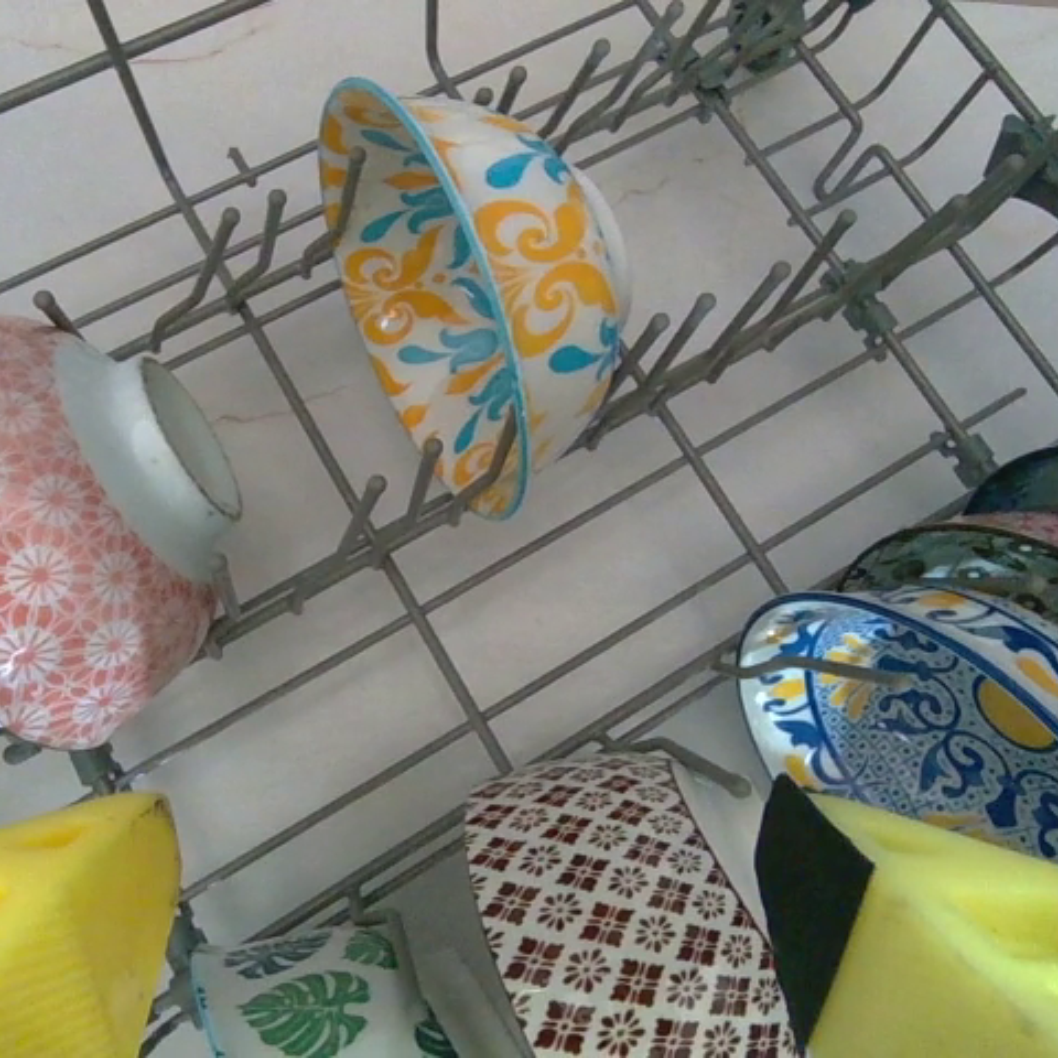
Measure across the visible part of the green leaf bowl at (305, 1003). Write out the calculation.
Real span: about 5.0 cm
Edge pixels: (188, 983), (417, 983)
Span in pixels = 417 - 188 = 229 px
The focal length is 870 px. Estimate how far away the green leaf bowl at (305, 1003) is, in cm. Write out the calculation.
Distance from the camera = focal length * real span / span in pixels = 870 * 5.0 / 229 = 19.0 cm
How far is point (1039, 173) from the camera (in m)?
0.284
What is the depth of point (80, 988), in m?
0.072
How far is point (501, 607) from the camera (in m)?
0.311
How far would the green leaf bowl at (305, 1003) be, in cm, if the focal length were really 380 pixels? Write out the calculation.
Distance from the camera = focal length * real span / span in pixels = 380 * 5.0 / 229 = 8.3 cm
